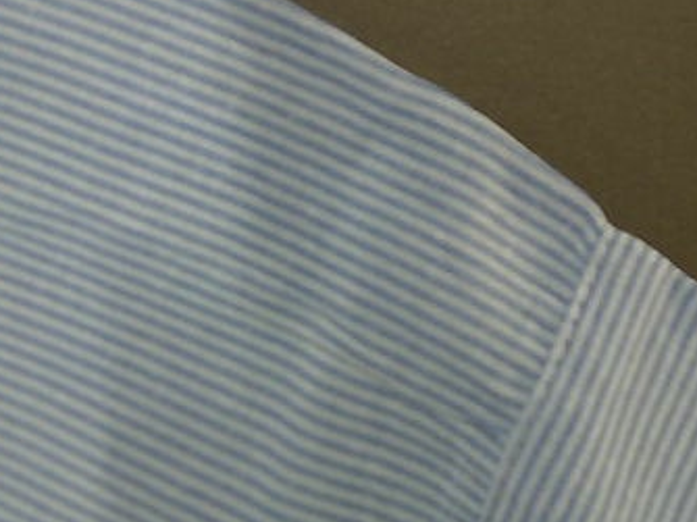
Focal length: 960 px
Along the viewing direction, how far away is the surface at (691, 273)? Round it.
6 inches, roughly.
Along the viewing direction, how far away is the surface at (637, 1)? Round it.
6 inches, roughly.
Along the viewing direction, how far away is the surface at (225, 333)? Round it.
6 inches, roughly.
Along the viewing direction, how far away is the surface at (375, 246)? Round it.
6 inches, roughly.
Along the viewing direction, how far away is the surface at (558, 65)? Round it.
6 inches, roughly.
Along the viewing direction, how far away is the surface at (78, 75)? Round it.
6 inches, roughly.
